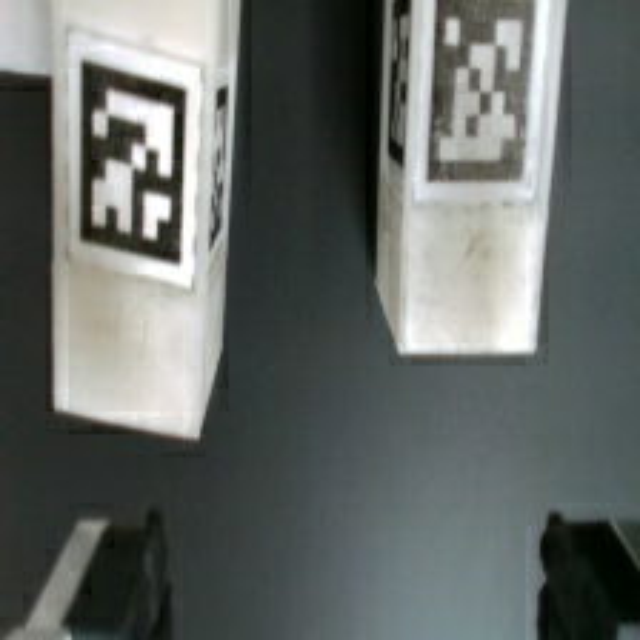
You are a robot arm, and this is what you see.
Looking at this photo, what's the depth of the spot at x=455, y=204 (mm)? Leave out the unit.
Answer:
92
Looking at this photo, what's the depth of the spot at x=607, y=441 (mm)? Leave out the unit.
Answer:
140
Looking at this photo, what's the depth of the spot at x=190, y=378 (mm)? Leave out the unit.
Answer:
93
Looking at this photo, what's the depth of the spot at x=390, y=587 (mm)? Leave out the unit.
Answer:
143
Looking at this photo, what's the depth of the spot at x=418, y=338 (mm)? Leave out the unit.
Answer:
95
